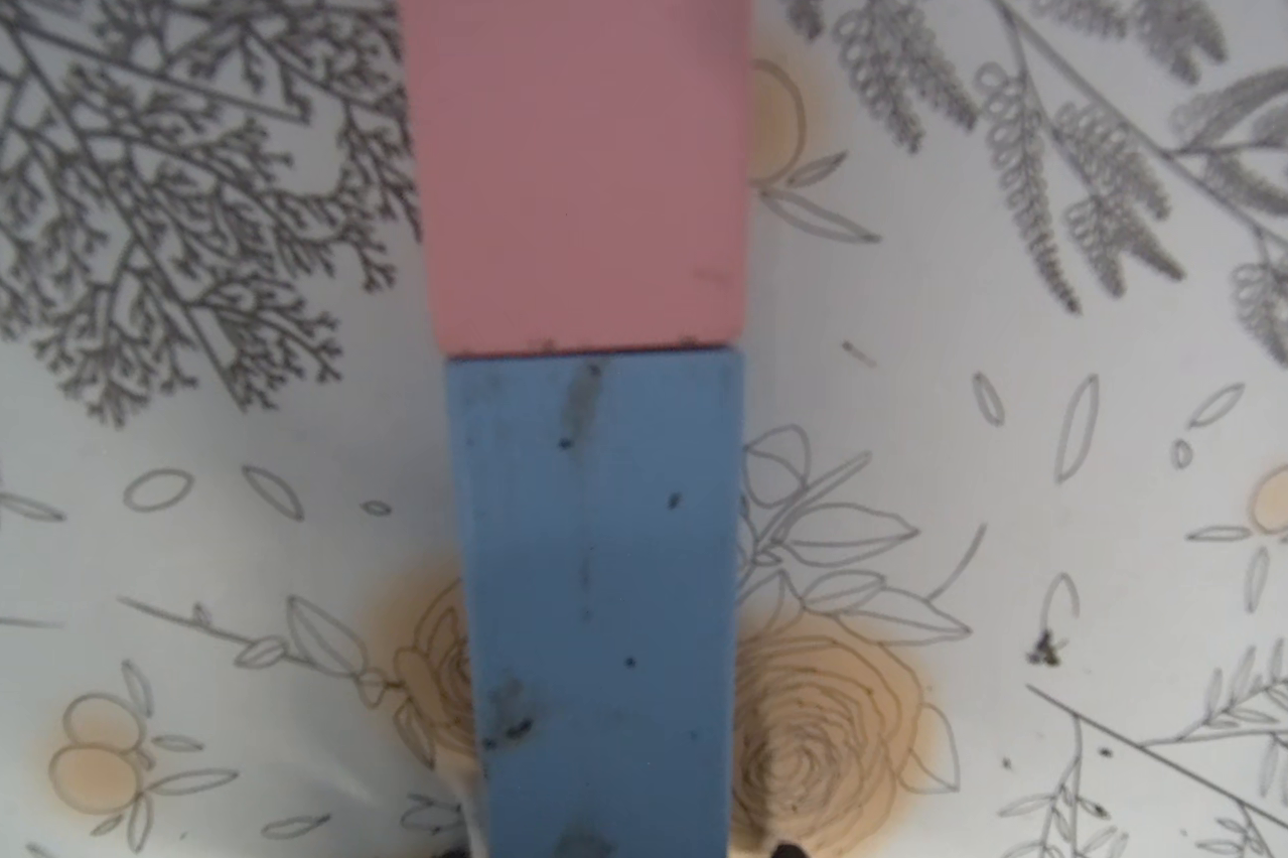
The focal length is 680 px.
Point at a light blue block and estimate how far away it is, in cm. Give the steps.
Pixel: (596, 443)
Edges: (471, 633), (733, 621)
Size in pixels = √((733 − 471)² + (633 − 621)²) = 262 px
Physical size ≈ 2.7 cm
Depth = focal length × physical size / size in pixels = 680 × 2.7 / 262 = 7.0 cm
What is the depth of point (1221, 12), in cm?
7.5
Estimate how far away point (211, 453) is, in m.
0.075
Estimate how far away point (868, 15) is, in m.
0.071
